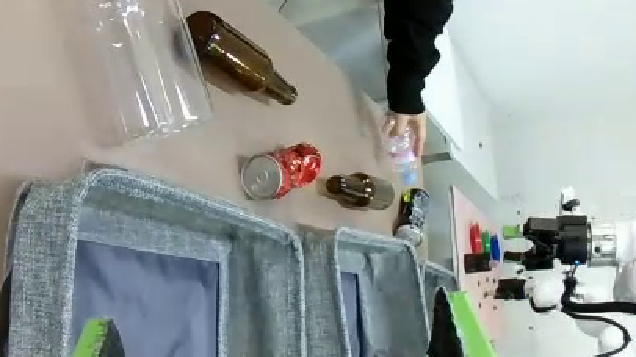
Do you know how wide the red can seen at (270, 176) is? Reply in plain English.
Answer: Somewhere near 1.8 in.
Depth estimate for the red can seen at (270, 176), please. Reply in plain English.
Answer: About 24.1 in from the camera.
